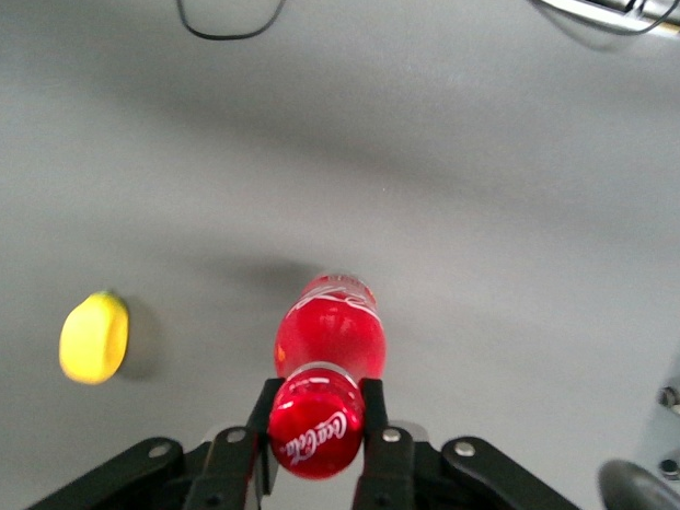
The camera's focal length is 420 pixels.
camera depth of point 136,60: 389 mm
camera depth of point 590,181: 407 mm
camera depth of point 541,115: 398 mm
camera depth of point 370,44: 388 mm
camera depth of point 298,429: 113 mm
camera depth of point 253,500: 108 mm
